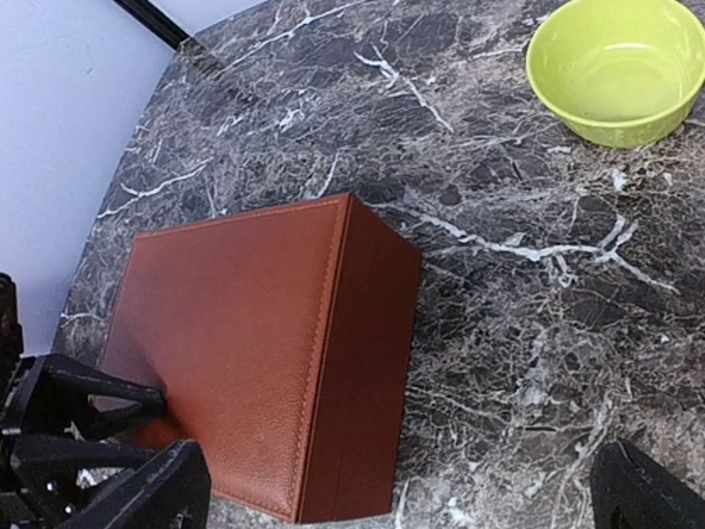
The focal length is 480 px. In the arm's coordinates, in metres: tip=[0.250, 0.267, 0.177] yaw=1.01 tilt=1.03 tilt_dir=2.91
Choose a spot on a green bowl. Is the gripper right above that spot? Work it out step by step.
Green bowl: at (617, 60)
Where the gripper would land: (552, 464)
Error right in the picture ≈ 0.087 m
Error up in the picture ≈ 0.239 m
Picture right, in the arm's axes = (cos(yaw), sin(yaw)) = (cos(1.01), sin(1.01)) = (0.532, 0.847)
Picture up, in the arm's axes = (-sin(yaw), cos(yaw)) = (-0.847, 0.532)
Move = error right · picture right + error up · picture up = 0.087 · (0.532, 0.847) + 0.239 · (-0.847, 0.532) = (-0.156, 0.201) m
Goal = tip + move = (0.250, 0.267) + (-0.156, 0.201) = (0.094, 0.468) m
Length of the move = √((-0.156)² + 0.201²) = 0.254 m
Lined up (within 0.02 m)? 0.254 ≥ 0.02, so no
